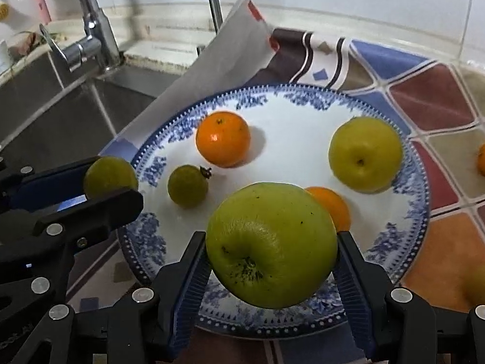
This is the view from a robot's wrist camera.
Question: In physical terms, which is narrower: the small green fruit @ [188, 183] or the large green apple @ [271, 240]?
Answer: The small green fruit

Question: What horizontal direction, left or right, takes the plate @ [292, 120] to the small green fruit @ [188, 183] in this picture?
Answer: Left

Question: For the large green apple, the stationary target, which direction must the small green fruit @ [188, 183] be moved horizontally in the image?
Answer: Right

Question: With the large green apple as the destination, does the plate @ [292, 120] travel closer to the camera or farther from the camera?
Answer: Closer

